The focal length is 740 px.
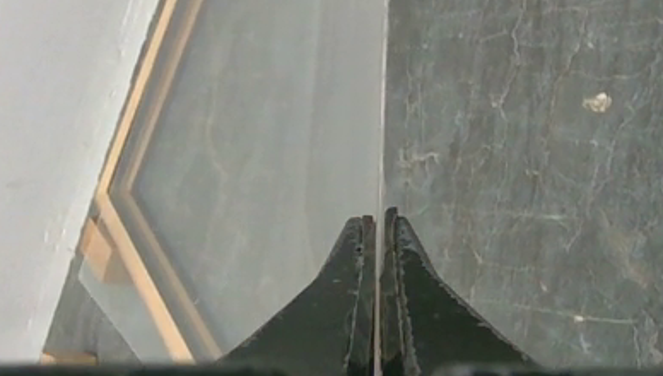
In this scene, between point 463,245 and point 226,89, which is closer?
point 463,245

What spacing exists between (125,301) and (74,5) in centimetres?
21.5

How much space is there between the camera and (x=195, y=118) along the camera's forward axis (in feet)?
1.52

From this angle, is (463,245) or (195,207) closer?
(463,245)

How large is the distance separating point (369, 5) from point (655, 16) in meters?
0.14

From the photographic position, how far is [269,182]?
39.0 centimetres

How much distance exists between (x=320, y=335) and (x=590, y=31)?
195 millimetres

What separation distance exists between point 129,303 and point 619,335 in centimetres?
35.9

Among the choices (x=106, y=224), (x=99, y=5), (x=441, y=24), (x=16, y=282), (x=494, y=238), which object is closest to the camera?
(x=494, y=238)

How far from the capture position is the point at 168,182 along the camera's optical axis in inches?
18.94

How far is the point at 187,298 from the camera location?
43.4 centimetres

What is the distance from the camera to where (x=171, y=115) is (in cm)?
49.1

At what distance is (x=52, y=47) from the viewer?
548 mm

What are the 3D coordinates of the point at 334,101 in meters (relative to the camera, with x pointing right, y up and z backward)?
(0.002, 0.041, -0.351)

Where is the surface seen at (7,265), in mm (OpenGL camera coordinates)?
(-256, -61, -610)

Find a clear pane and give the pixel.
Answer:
[299, 47]

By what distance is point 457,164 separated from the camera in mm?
287

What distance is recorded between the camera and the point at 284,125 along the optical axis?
38.4 centimetres
